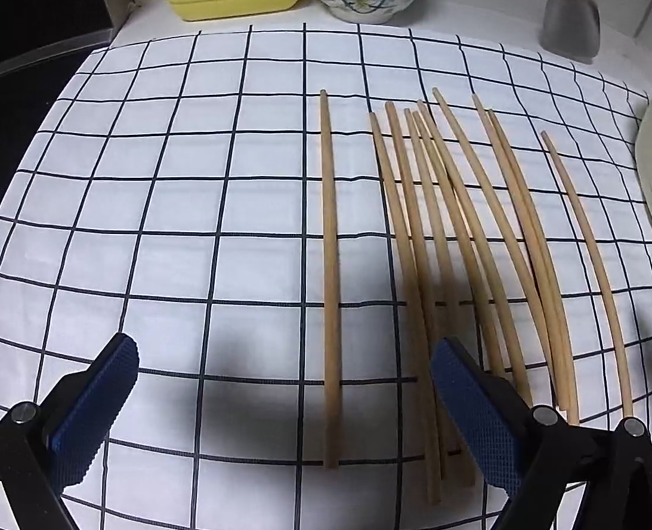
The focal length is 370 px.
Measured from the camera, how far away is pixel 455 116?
250mm

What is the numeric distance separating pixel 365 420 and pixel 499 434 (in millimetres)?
98

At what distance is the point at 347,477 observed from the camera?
0.148m

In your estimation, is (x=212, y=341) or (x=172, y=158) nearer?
(x=212, y=341)

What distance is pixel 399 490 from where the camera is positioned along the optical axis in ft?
0.479

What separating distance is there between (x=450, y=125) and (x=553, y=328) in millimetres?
157

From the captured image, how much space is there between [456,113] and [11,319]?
33.4 centimetres

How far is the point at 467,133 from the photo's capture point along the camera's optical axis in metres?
0.243

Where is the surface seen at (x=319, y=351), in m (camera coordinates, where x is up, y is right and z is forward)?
(-0.042, -0.003, 0.173)

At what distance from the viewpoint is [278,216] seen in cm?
20.3

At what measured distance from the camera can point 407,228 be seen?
20.5cm

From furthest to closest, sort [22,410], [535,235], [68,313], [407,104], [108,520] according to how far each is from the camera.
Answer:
[407,104] > [535,235] > [68,313] > [108,520] > [22,410]

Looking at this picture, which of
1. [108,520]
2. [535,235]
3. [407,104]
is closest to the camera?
[108,520]

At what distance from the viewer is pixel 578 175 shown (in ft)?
0.785

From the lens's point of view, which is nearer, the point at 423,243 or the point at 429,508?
the point at 429,508

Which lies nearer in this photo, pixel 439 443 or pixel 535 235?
pixel 439 443

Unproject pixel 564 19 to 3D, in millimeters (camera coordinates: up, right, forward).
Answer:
(265, 285, 280)

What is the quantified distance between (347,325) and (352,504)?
89mm

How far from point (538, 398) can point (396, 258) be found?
4.55 inches

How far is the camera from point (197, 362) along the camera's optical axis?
16.6cm

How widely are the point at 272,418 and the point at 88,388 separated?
0.100 m

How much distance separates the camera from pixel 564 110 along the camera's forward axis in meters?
0.272

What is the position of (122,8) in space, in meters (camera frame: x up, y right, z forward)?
(0.286, -0.222, 0.287)
